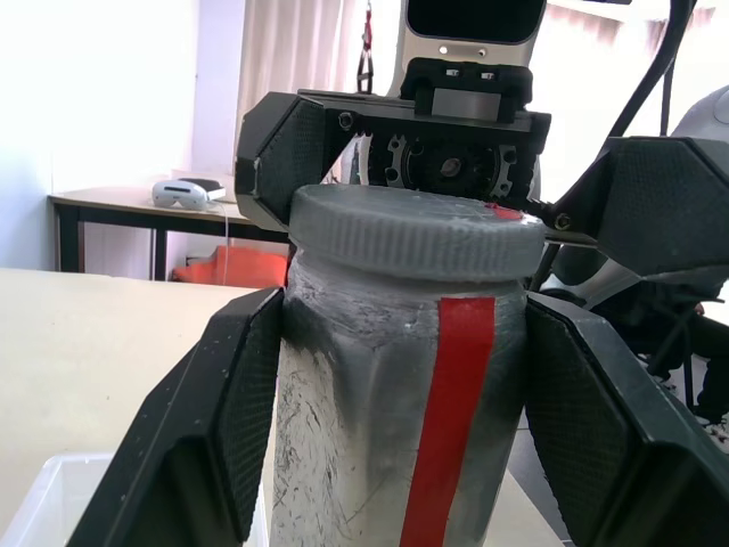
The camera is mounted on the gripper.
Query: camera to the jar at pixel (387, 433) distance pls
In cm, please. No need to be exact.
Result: Approx. 8 cm.
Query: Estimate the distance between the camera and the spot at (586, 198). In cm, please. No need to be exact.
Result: Approx. 12 cm.
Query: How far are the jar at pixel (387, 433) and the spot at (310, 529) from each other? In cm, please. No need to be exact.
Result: Approx. 4 cm.
